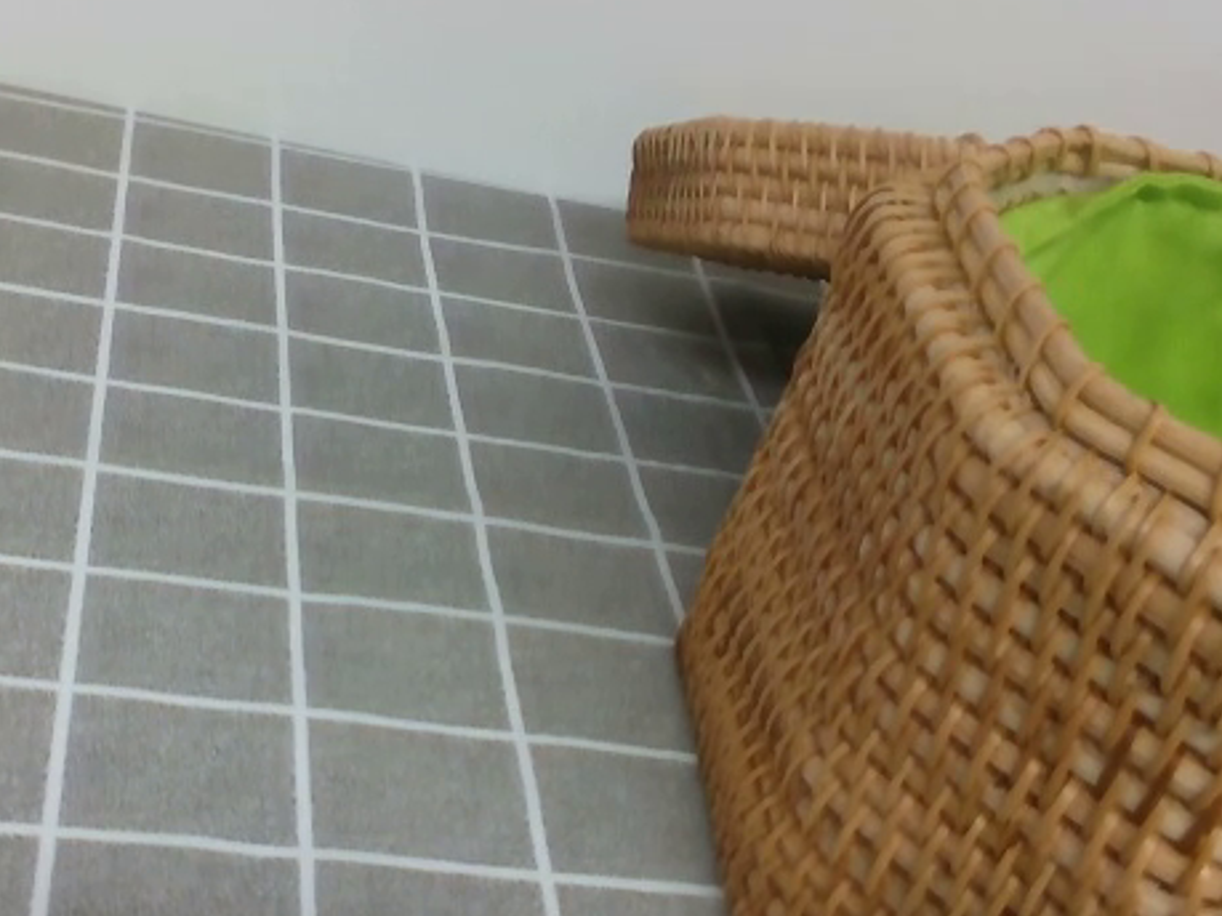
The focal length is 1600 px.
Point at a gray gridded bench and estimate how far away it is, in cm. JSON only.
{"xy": [86, 648], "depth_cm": 40.9}
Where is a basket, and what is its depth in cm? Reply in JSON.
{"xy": [962, 672], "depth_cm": 32.7}
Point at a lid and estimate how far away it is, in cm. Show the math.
Location: (762, 179)
Opposite edges: (796, 274), (809, 123)
Size in pixels = √((809 - 796)² + (274 - 123)²) = 152 px
True size ≈ 4.7 cm
Distance from the camera = focal length · true size / size in pixels = 1600 · 4.7 / 152 = 49.5 cm
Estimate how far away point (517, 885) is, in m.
0.38
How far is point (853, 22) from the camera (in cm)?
65.6
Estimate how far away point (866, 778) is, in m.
0.35
